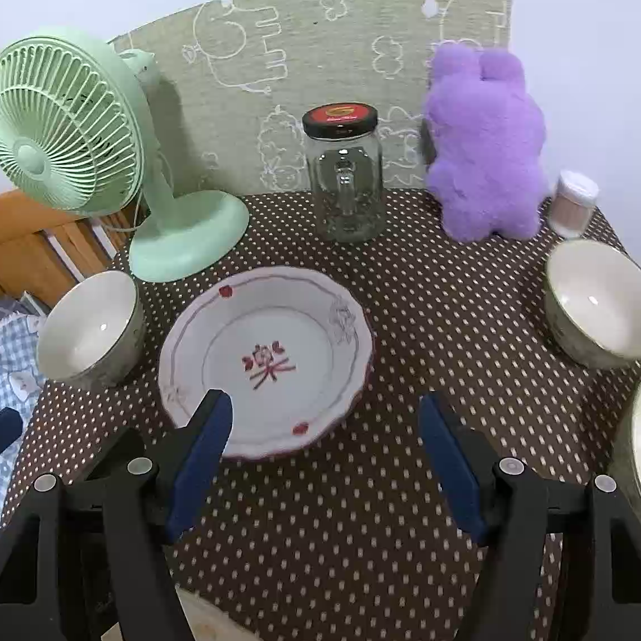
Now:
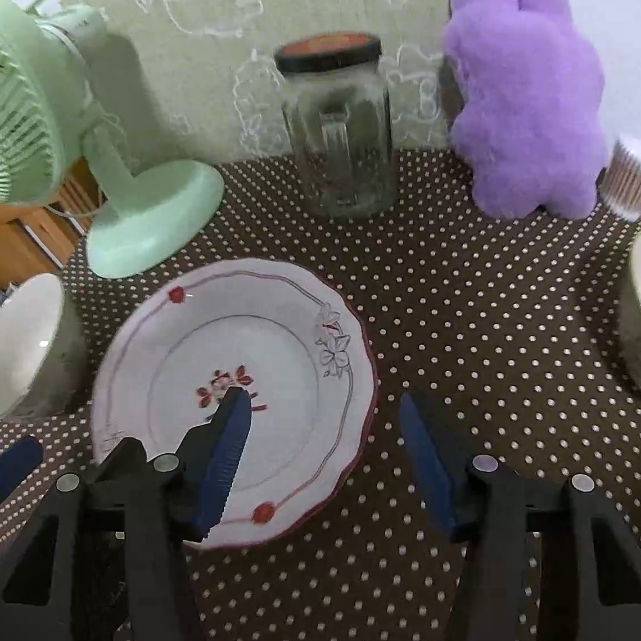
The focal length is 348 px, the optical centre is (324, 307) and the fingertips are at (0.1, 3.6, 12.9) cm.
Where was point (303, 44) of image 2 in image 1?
[321, 111]
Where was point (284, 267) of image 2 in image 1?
[307, 272]
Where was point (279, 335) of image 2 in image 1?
[303, 319]
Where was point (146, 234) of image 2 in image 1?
[185, 248]
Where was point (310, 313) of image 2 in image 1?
[327, 303]
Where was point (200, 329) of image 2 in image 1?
[243, 316]
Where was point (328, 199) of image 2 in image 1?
[335, 227]
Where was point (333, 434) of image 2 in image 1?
[345, 378]
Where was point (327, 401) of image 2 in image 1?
[340, 360]
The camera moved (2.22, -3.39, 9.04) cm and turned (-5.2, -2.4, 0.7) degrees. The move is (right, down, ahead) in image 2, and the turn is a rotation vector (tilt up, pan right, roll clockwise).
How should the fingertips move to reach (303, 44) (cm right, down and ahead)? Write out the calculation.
Same point in image 1: (321, 111)
Lens distortion: too large to triangulate
Estimated depth ≈ 18.1 cm
Right of the camera ≈ -1.4 cm
Down from the camera ≈ -17.4 cm
From the fingertips = (right, down, depth) - fingertips = (-1.4, -17.4, 18.1) - (0.1, 3.6, 12.9) = (-1.5, -21.0, 5.2) cm
Is that point where the fingertips would close? no
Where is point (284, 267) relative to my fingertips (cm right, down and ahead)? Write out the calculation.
Same point in image 1: (307, 272)
Lens distortion: small
Without the rotation = (307, 272) rotated by (5.2, 2.4, -0.7) degrees = (321, 240)
Disparity in x = 321 - 284 = 37 px
Pixels from centre = 321 - 324 = -3 px
Depth = (focal length · move right - pixels from centre · move ahead) / disparity = (348 · 2.22 - (-3) · 9.04) / 37 = (772.56 - (-27.12)) / 37 = 799.68 / 37 = 21.6 cm
Right of the camera = (x - centre x) · depth / focal length = (284 - 324) · 21.6 / 348 = -2.5 cm
Down from the camera = (y - centre y) · depth / focal length = (267 - 307) · 21.6 / 348 = -2.5 cm
From the fingertips = (right, down, depth) - fingertips = (-2.5, -2.5, 21.6) - (0.1, 3.6, 12.9) = (-2.6, -6.1, 8.7) cm
Is that point where the fingertips would close? no
